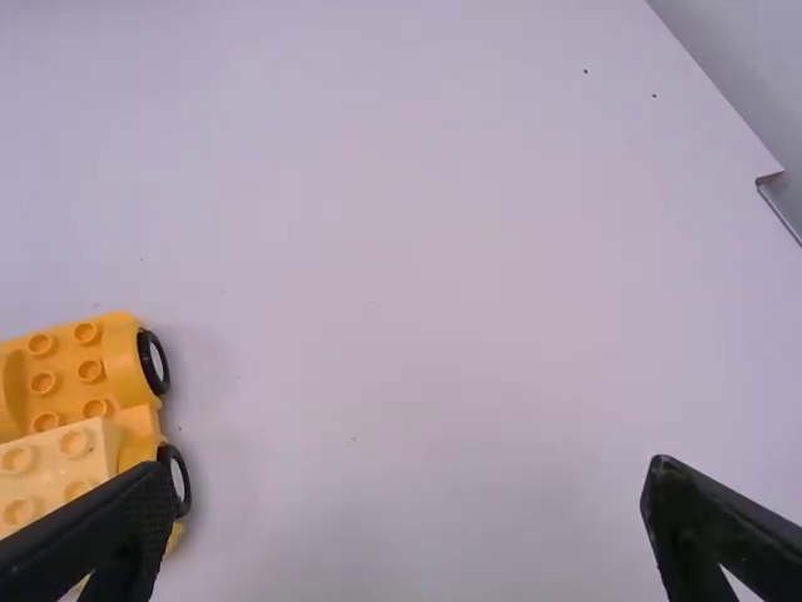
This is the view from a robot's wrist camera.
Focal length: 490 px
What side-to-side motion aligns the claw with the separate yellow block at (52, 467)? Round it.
About 4 in left.
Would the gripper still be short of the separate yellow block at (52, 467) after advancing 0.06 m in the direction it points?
no
